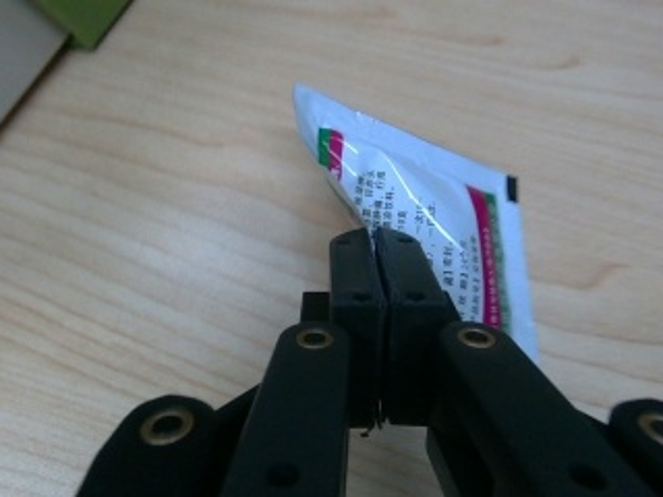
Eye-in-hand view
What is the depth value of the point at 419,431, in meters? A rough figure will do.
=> 0.11 meters
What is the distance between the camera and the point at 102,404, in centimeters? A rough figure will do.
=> 11 centimeters
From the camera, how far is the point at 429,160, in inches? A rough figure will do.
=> 5 inches
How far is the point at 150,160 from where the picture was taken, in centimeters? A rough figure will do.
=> 15 centimeters
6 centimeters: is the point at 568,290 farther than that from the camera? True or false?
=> True
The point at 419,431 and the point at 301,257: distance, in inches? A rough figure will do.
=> 2 inches
